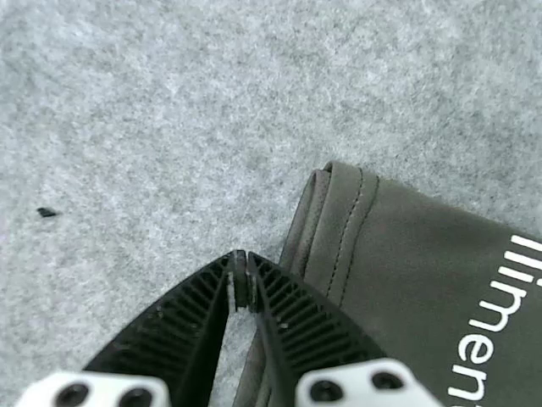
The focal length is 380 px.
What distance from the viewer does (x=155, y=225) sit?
14.3 cm

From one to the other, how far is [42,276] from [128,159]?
5.3 cm

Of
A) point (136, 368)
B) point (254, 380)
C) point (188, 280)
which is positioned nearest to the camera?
point (136, 368)

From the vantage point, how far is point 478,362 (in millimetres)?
144

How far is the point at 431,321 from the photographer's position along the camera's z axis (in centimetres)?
14.3

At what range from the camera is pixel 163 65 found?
0.464 ft

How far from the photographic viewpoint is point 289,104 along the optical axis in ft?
0.471

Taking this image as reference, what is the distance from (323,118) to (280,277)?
65 millimetres

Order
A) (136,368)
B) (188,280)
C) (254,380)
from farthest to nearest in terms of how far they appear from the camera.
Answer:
(254,380) → (188,280) → (136,368)

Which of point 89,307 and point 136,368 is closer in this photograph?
point 136,368

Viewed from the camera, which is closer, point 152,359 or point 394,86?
point 152,359

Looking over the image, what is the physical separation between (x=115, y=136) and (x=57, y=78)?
0.029 meters

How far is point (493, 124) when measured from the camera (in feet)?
0.483

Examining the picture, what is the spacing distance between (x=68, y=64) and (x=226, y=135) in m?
0.063

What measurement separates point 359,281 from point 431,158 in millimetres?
54

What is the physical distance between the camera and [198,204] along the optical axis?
0.472 feet

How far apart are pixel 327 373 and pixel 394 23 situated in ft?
0.416

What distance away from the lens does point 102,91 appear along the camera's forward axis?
14.1cm

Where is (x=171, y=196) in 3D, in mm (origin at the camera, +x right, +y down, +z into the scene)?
(-33, -1, 143)

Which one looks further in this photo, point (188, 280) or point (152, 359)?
point (188, 280)

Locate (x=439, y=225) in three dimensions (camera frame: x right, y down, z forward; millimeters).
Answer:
(65, 10, 140)

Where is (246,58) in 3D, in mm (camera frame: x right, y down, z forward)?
(-5, -52, 143)

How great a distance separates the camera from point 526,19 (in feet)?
0.480
